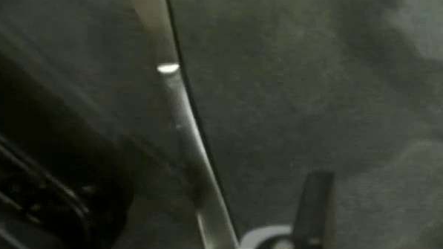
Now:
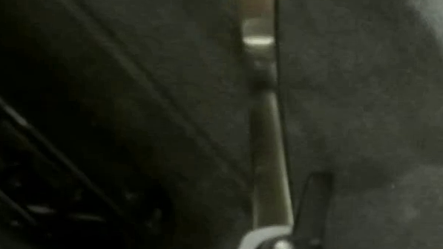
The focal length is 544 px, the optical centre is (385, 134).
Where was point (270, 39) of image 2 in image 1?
[175, 67]
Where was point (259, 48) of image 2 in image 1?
[169, 74]
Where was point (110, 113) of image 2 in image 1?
[79, 136]
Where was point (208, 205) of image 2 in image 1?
[159, 198]
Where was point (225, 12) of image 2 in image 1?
[142, 50]
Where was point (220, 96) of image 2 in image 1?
[151, 113]
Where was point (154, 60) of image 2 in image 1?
[101, 93]
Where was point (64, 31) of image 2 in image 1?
[38, 81]
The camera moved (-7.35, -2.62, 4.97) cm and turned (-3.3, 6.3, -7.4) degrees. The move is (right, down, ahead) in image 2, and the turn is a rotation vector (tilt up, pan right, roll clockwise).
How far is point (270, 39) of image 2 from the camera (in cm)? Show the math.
In image 1: (175, 67)
Lens distortion: small
With the camera's turn undone = (175, 67) rotated by (3.3, -6.3, 7.4) degrees = (114, -1)
Shift in x = 114 − 270 = -156 px
Pixels from centre = 114 − 385 = -271 px
Depth = (focal length × move right − pixels from centre × move ahead) ÷ shift = (544 × (-7.35) − (-271) × 4.97) ÷ (-156) = (-3998.4 − (-1346.87)) ÷ (-156) = -2651.53 ÷ (-156) = 17.0 cm
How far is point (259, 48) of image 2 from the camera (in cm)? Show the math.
In image 1: (169, 74)
Lens distortion: small
With the camera's turn undone = (169, 74) rotated by (3.3, -6.3, 7.4) degrees = (106, 5)
Shift in x = 106 − 259 = -153 px
Pixels from centre = 106 − 385 = -279 px
Depth = (focal length × move right − pixels from centre × move ahead) ÷ shift = (544 × (-7.35) − (-279) × 4.97) ÷ (-153) = (-3998.4 − (-1386.63)) ÷ (-153) = -2611.77 ÷ (-153) = 17.1 cm
